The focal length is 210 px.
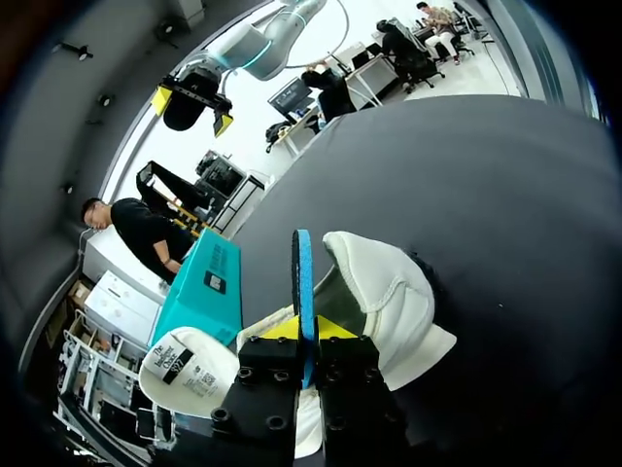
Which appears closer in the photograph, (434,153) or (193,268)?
(434,153)

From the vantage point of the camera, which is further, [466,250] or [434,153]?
[434,153]

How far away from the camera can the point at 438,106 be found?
0.295 meters

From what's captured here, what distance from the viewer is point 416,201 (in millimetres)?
231

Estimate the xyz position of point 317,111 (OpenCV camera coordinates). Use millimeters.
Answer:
(98, -1567, 2191)

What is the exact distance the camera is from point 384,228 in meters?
0.250

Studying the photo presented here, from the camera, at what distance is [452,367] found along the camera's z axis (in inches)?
4.10

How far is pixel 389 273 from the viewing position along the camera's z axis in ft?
0.307

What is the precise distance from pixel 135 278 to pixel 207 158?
2213 millimetres

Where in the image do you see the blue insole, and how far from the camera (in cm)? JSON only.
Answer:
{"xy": [303, 273], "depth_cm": 11.3}

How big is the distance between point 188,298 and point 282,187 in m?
0.518

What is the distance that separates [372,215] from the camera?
0.280 metres

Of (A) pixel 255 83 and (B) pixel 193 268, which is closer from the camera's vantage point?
(B) pixel 193 268

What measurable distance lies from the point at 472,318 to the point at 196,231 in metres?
2.883

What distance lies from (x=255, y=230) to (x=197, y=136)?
8.762 ft

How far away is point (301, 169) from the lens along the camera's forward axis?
680mm

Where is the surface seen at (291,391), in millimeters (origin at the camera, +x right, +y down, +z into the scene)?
(-7, 57, 61)

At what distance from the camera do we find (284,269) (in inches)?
14.80
